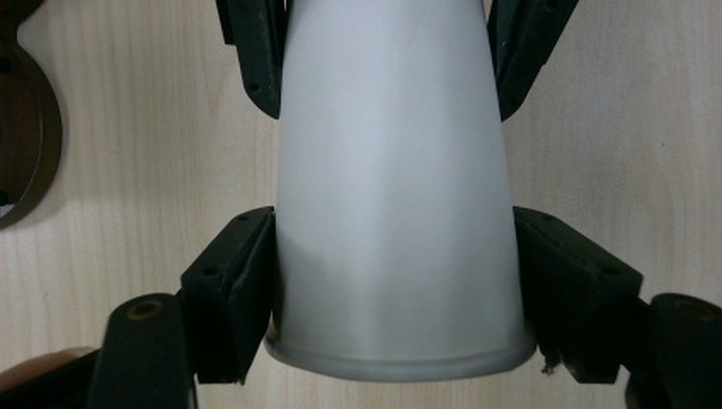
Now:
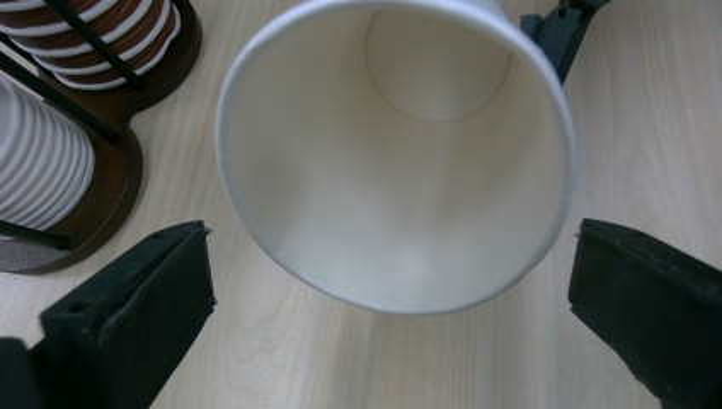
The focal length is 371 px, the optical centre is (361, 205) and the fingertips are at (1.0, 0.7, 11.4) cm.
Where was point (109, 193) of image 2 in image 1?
[26, 135]
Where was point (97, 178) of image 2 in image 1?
[7, 119]
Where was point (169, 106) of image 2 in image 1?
[56, 10]
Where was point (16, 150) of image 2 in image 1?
out of view
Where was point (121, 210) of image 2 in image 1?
[49, 152]
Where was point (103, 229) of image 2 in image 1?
[37, 176]
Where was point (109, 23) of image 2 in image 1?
out of view
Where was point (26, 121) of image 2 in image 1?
out of view
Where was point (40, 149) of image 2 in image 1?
out of view
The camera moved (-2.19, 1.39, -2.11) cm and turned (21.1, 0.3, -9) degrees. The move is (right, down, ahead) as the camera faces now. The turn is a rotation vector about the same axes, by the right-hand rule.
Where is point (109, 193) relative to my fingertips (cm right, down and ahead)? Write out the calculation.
Same point in image 1: (26, 135)
Lens distortion: small
With the camera's turn undone = (26, 135) rotated by (-21.1, -0.3, 9) degrees = (35, 221)
Disparity in x = 35 − 109 = -74 px
Pixels from centre = 35 − 361 = -326 px
Depth = (focal length × move right − pixels from centre × move ahead) / disparity = (371 × (-2.19) − (-326) × (-2.11)) / (-74) = (-812.49 − 687.86) / (-74) = -1500.35 / (-74) = 20.3 cm
Right of the camera = (x − centre x) × depth / focal length = (109 − 361) × 20.3 / 371 = -13.8 cm
Down from the camera = (y − centre y) × depth / focal length = (193 − 205) × 20.3 / 371 = -0.7 cm
From the fingertips = (right, down, depth) − fingertips = (-13.8, -0.7, 20.3) − (1.0, 0.7, 11.4) = (-14.8, -1.4, 8.9) cm
Would closing now pinch that exact spot? no
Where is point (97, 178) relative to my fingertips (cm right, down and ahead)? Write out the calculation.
Same point in image 1: (7, 119)
Lens distortion: small
With the camera's turn undone = (7, 119) rotated by (-21.1, -0.3, 9) degrees = (25, 204)
Disparity in x = 25 − 97 = -72 px
Pixels from centre = 25 − 361 = -336 px
Depth = (focal length × move right − pixels from centre × move ahead) / disparity = (371 × (-2.19) − (-336) × (-2.11)) / (-72) = (-812.49 − 708.96) / (-72) = -1521.45 / (-72) = 21.1 cm
Right of the camera ≈ -15.2 cm
Down from the camera ≈ -1.6 cm
From the fingertips = (right, down, depth) − fingertips = (-15.2, -1.6, 21.1) − (1.0, 0.7, 11.4) = (-16.2, -2.3, 9.7) cm
Would closing now pinch that exact spot? no
